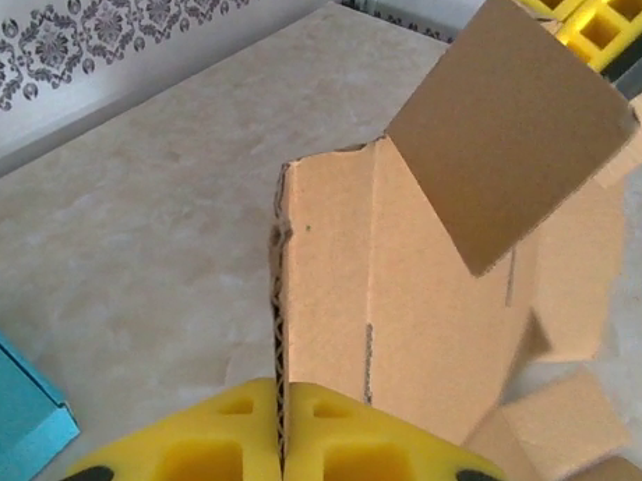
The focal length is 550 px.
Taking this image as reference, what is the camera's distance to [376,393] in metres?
0.17

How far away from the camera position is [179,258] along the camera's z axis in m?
0.39

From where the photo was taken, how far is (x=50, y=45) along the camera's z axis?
0.44m

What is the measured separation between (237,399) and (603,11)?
0.531 ft

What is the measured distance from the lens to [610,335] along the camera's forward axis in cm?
37.8

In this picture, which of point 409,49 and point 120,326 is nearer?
point 120,326

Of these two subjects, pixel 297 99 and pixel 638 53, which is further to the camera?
pixel 297 99

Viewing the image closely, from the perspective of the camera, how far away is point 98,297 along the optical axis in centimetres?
35.6

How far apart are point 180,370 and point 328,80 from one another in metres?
0.36

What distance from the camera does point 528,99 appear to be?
4.55 inches

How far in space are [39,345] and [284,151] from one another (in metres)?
0.25

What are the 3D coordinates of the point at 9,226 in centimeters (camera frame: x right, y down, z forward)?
(-23.1, -1.0, 39.0)

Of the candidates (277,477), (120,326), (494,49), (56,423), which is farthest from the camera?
(120,326)

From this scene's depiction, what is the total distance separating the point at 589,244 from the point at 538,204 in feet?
0.67

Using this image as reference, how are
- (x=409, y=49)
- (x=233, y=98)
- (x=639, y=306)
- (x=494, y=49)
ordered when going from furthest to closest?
1. (x=409, y=49)
2. (x=233, y=98)
3. (x=639, y=306)
4. (x=494, y=49)

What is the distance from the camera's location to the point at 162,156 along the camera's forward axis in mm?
461

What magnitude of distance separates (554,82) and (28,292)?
0.35 m

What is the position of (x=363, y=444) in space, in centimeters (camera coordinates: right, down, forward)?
(0.5, 2.6, 7.3)

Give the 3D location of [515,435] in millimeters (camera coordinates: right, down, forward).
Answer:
(103, 103, 304)

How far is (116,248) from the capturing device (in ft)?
1.26

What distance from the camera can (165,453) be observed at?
0.07 metres

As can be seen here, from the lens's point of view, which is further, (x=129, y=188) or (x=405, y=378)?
(x=129, y=188)
